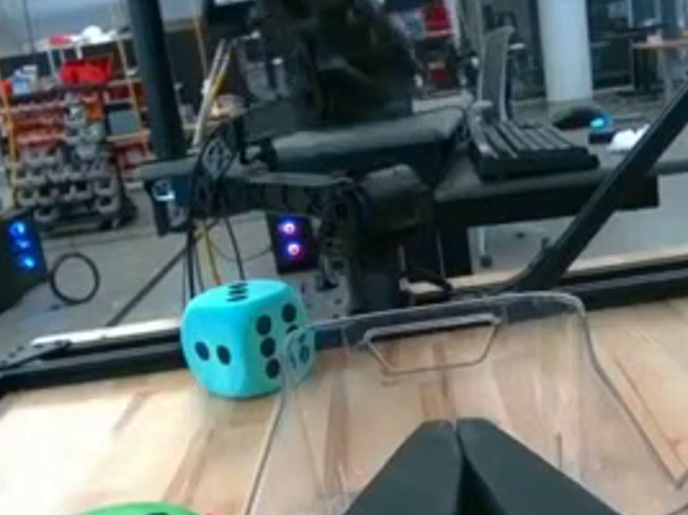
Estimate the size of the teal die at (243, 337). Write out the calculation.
Real span ≈ 9.6 cm
Opposite edges: (243, 281), (243, 397)
Span in pixels = 397 − 281 = 116 px
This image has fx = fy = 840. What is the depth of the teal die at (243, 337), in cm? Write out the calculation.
Depth = focal length × real span / span in pixels = 840 × 9.6 / 116 = 69.5 cm
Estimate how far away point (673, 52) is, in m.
4.659
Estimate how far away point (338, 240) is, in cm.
75.1
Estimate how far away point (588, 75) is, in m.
4.892
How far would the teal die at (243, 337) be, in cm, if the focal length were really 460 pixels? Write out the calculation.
Depth = focal length × real span / span in pixels = 460 × 9.6 / 116 = 38.1 cm
